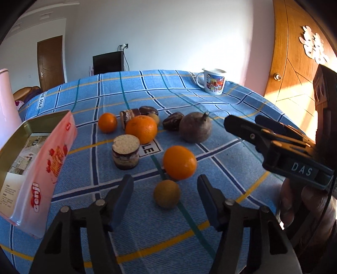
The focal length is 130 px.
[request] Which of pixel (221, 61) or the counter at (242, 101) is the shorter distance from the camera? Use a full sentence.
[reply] Depth-wise, of pixel (221, 61) and the counter at (242, 101), the nearer is the counter at (242, 101).
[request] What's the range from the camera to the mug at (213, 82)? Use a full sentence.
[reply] Measured from the camera, the mug at (213, 82) is 41.5 cm away.
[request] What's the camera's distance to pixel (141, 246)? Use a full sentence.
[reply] Pixel (141, 246) is at a depth of 8.0 cm.
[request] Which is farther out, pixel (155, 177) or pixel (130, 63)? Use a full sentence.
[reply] Of pixel (155, 177) and pixel (130, 63), the one sitting further away is pixel (130, 63).
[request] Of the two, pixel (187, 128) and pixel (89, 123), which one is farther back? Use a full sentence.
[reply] Of pixel (187, 128) and pixel (89, 123), the more distant from the viewpoint is pixel (89, 123).
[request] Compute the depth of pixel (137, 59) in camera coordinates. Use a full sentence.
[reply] The z-distance from the camera to pixel (137, 59) is 134.6 cm.
